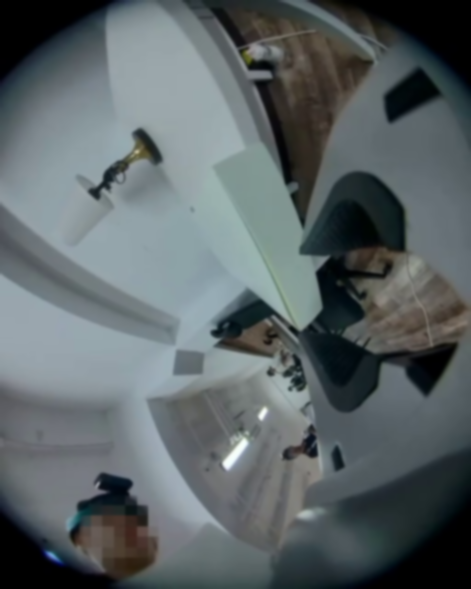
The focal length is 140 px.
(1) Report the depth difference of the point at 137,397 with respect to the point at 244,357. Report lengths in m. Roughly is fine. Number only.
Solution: -1.65
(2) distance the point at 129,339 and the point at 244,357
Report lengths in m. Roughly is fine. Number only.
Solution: 2.32
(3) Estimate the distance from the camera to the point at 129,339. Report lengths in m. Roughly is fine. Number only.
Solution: 0.73
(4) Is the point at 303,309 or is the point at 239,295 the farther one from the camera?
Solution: point at 239,295
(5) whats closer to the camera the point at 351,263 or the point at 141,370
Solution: point at 351,263
